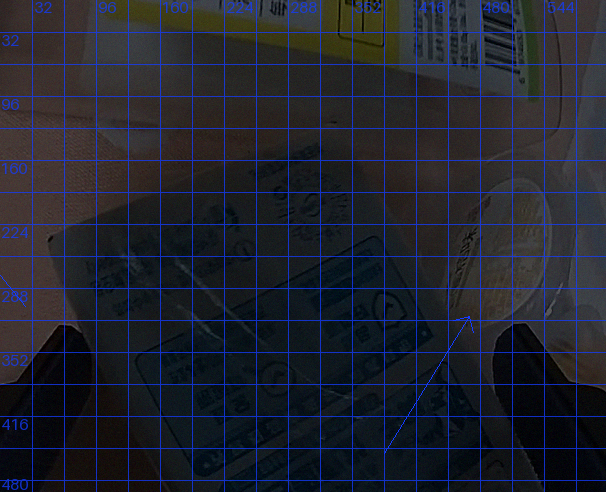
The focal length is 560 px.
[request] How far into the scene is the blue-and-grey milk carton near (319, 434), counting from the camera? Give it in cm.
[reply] Roughly 9.3 cm
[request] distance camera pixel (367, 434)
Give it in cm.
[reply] Roughly 9.6 cm
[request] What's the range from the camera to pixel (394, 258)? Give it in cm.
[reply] Roughly 10.8 cm
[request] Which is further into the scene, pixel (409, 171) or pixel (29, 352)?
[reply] Pixel (409, 171)
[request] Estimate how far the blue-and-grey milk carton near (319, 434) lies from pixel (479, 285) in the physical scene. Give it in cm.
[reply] Roughly 7.6 cm
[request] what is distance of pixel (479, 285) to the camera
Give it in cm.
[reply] Roughly 15.0 cm
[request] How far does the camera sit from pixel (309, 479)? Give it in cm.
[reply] Roughly 9.0 cm
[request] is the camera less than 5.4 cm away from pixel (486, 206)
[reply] No
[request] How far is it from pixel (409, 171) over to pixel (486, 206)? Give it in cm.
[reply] Roughly 4.1 cm
